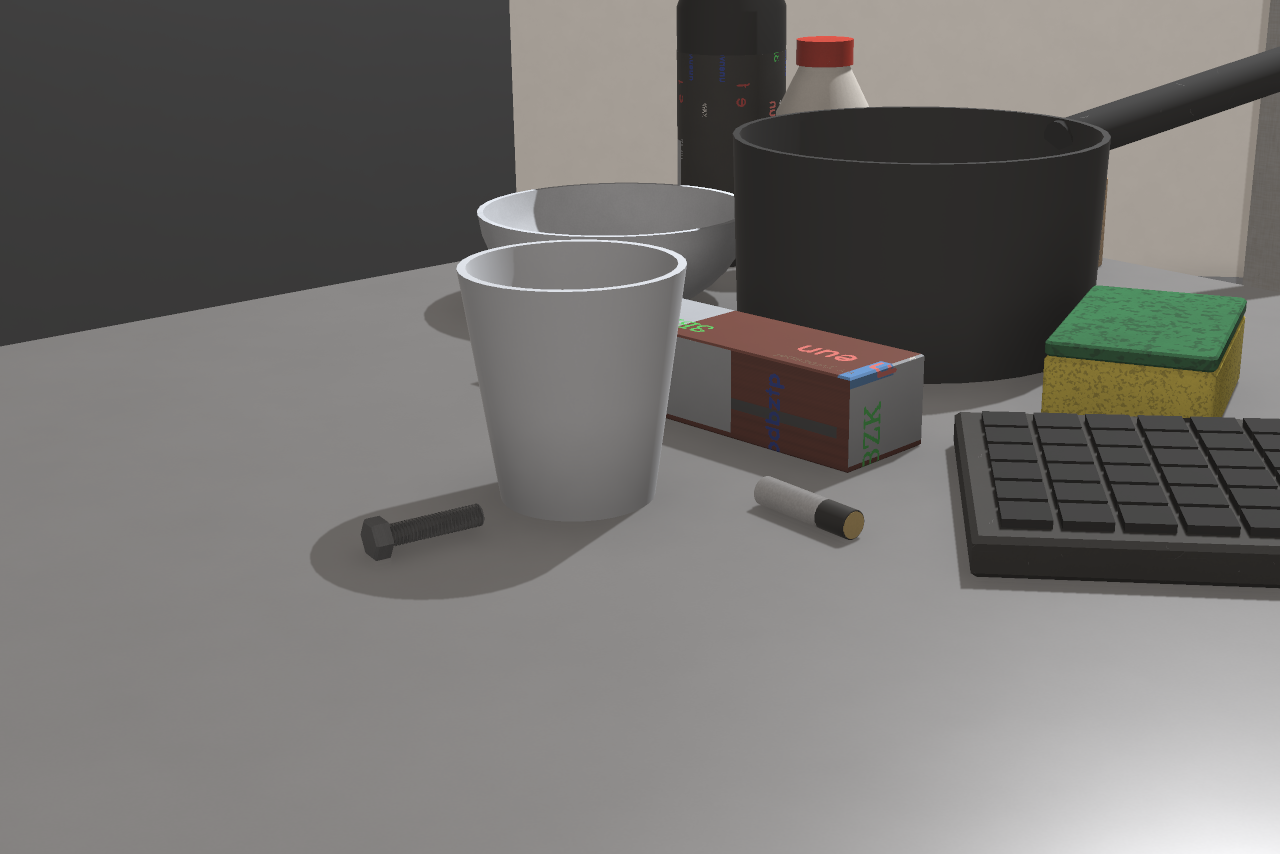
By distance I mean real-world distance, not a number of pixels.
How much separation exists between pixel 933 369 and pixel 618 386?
0.211 metres

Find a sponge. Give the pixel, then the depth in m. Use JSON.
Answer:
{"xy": [1145, 354], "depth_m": 0.654}

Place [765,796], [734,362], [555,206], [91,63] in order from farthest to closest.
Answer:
[91,63]
[555,206]
[734,362]
[765,796]

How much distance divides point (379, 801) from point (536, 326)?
0.629 feet

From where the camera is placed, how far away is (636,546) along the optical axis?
0.572 m

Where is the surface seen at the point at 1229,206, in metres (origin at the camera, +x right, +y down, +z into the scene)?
(1.456, -0.545, 4.260)

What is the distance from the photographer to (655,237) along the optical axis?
0.806 m

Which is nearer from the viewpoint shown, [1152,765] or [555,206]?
[1152,765]

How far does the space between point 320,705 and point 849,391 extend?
0.797 ft

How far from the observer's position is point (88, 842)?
40.5cm

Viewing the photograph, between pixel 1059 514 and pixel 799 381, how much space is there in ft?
0.409

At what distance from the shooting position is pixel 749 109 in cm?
92.8

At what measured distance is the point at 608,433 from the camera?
58.2 cm

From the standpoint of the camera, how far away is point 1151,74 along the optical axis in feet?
13.766

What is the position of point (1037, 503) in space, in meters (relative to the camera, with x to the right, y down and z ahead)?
(0.128, 0.025, 0.557)

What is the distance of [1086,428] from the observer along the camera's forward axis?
63.8 centimetres

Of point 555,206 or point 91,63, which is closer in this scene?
point 555,206

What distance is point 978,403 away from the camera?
0.714 meters

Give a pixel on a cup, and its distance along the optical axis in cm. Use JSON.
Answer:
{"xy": [574, 370], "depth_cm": 56.9}
